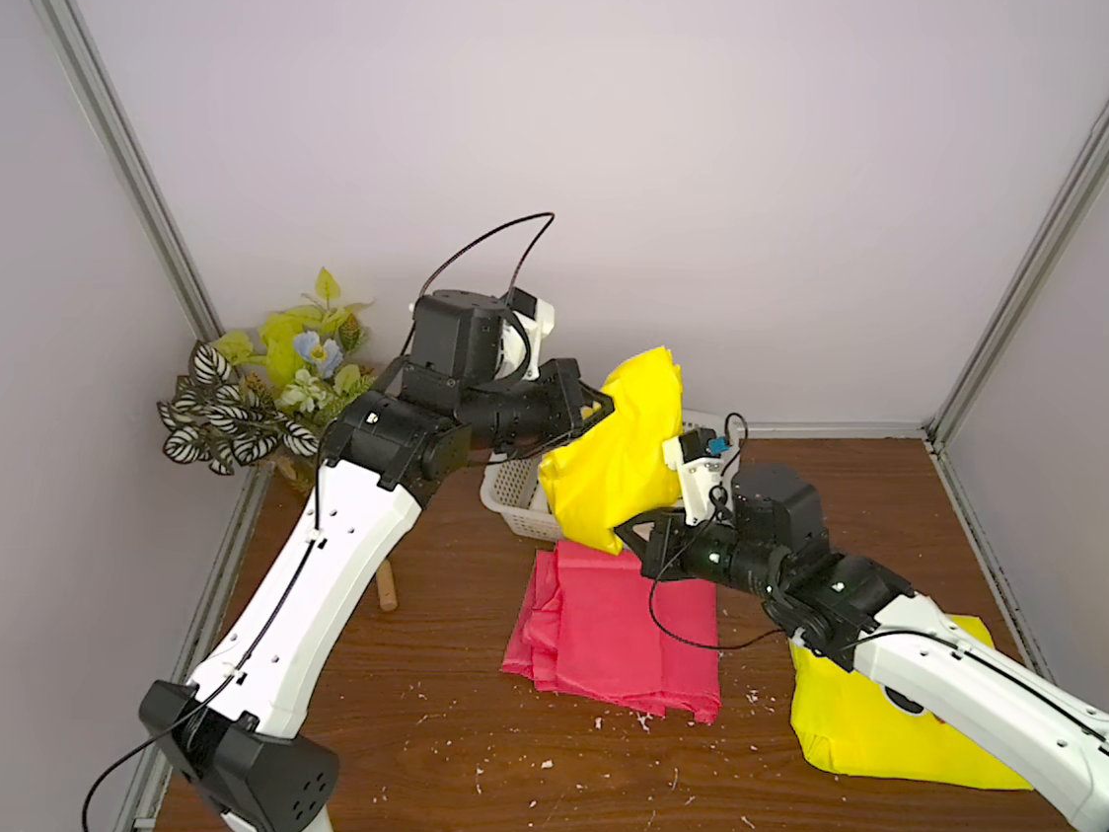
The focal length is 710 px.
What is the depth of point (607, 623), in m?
0.95
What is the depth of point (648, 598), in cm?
65.9
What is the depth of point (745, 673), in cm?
95.3
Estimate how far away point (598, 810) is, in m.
0.84
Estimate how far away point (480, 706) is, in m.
0.93
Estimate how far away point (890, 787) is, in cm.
84.2
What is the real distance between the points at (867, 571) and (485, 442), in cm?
32.5
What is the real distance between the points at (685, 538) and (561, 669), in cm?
31.2
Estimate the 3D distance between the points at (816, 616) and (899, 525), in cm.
64.3
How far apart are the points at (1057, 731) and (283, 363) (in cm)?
94.1
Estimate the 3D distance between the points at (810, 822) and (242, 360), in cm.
92.8
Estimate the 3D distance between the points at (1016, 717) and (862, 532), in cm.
67.2
